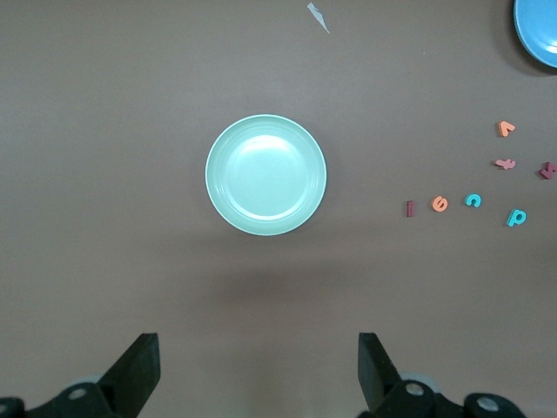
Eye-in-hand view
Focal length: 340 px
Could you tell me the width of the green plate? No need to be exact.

20 cm

